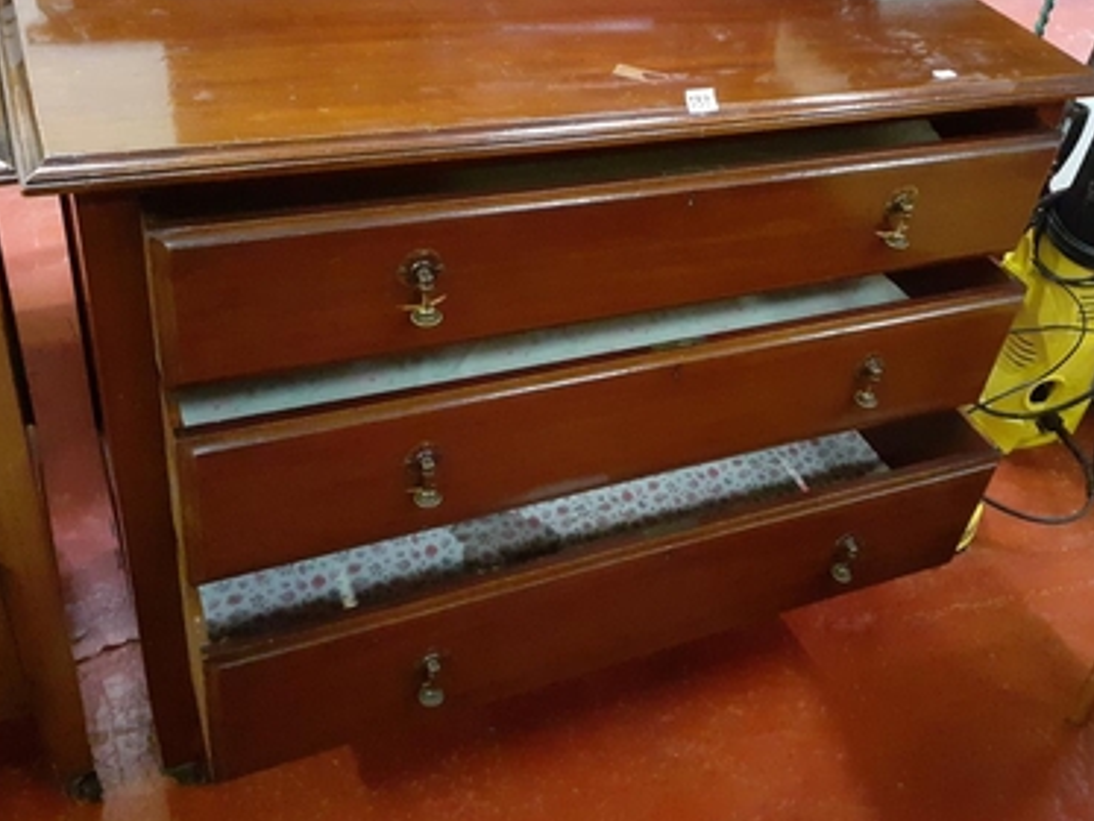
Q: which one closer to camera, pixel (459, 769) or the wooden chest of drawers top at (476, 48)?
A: the wooden chest of drawers top at (476, 48)
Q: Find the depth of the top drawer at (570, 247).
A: 4.8ft
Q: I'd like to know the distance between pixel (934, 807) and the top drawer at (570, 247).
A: 3.1ft
